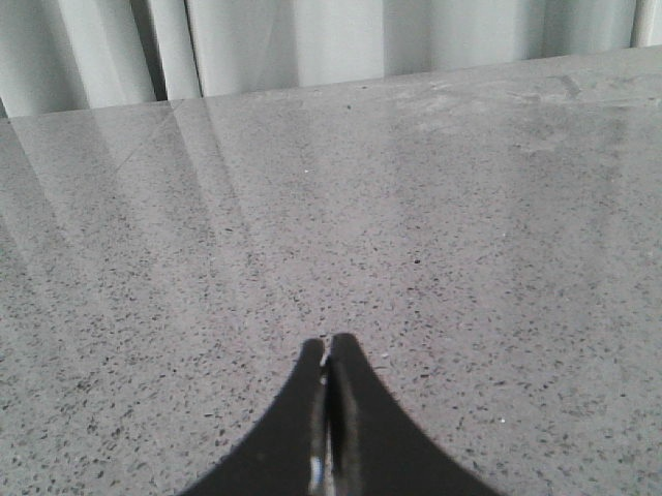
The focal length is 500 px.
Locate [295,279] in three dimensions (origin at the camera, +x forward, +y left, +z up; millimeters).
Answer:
(281, 22, -24)

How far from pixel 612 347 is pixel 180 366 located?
0.187 m

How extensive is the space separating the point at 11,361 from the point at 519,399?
0.236 m

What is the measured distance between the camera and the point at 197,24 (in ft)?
1.935

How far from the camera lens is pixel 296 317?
0.252 meters

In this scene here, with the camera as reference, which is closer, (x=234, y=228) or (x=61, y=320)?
(x=61, y=320)

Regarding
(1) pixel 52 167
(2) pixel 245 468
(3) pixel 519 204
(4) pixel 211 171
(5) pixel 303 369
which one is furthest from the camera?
(1) pixel 52 167

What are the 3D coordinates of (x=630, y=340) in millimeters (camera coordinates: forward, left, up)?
(213, -123, -43)

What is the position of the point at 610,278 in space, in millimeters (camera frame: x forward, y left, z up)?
(249, -135, -20)

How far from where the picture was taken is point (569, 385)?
0.647 ft

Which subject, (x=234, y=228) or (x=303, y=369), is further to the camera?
(x=234, y=228)

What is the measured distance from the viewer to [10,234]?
0.378m

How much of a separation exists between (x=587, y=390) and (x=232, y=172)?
320mm

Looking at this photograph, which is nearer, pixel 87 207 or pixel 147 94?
pixel 87 207

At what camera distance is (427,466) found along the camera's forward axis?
0.066 metres

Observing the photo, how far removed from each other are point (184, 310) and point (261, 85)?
44.6 cm

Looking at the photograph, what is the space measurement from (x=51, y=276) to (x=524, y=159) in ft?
1.094

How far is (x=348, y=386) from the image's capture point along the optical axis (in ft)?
0.294

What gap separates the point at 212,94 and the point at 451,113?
1.037 ft

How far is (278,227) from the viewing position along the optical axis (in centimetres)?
33.4

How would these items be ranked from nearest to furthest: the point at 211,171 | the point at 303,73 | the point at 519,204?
1. the point at 519,204
2. the point at 211,171
3. the point at 303,73

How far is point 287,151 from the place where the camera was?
17.99 inches

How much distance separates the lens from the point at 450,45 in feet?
2.039
